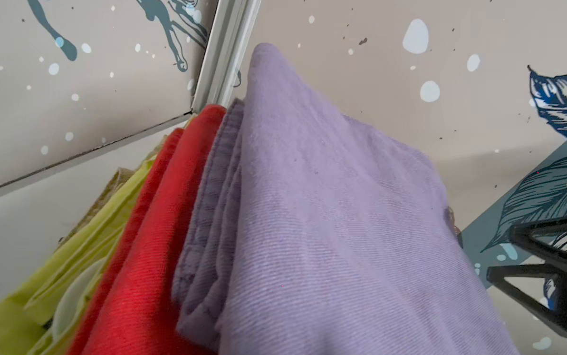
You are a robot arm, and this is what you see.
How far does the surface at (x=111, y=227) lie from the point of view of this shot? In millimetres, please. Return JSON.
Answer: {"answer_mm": 192}
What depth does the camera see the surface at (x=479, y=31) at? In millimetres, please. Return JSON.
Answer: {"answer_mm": 362}
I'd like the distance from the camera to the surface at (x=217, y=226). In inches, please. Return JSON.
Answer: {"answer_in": 5.2}
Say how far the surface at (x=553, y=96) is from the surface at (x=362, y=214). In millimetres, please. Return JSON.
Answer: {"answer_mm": 318}
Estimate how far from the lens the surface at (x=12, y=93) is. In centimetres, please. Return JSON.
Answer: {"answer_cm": 30.2}
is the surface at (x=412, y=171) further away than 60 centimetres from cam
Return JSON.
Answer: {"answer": false}
